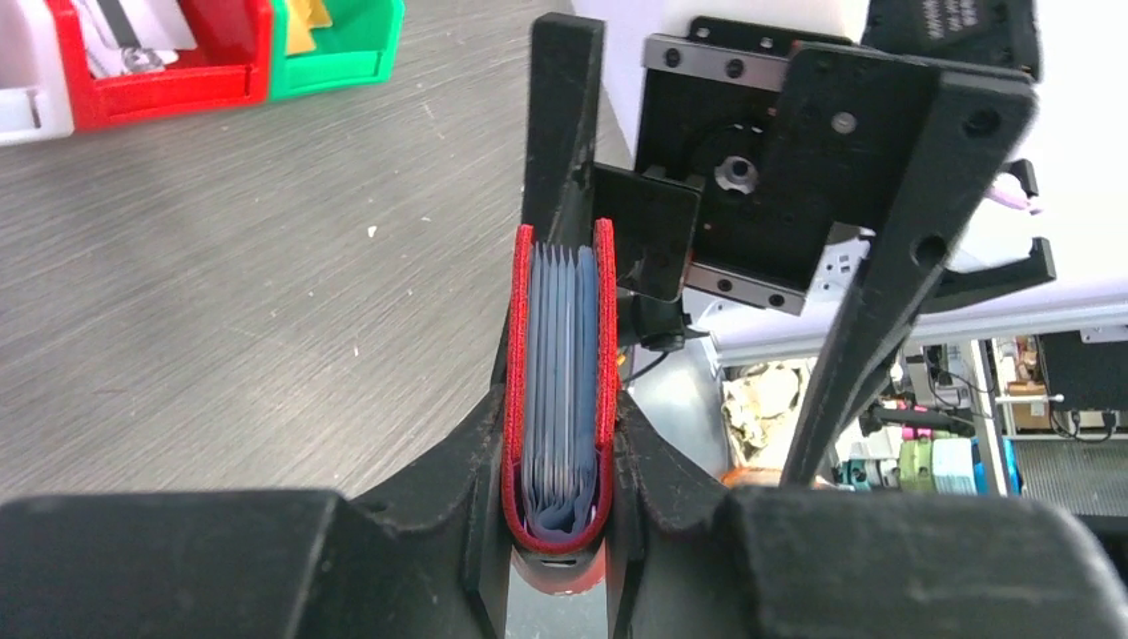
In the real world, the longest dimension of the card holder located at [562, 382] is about 70mm.
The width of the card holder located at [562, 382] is 21mm.
